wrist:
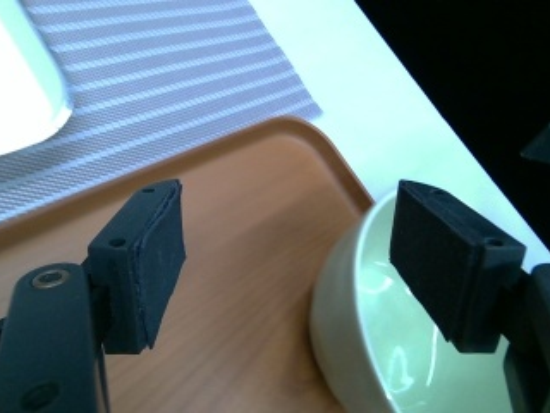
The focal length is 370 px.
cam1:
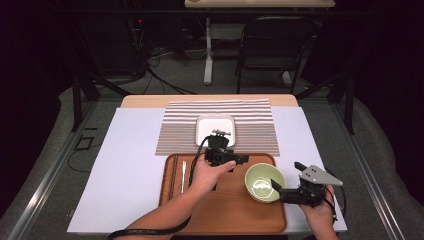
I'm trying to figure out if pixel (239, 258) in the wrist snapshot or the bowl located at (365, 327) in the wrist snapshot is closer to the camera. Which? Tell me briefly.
The closer one is the bowl located at (365, 327) in the wrist snapshot.

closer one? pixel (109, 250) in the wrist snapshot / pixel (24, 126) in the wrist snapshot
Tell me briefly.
Pixel (109, 250) in the wrist snapshot sits closer.

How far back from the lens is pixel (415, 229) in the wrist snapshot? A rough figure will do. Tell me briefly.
Roughly 9 cm from the viewpoint.

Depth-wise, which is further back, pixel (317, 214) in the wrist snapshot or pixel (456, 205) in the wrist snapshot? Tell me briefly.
Pixel (317, 214) in the wrist snapshot is the farther one.

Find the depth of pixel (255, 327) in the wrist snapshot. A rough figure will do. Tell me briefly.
It's about 18 cm away.

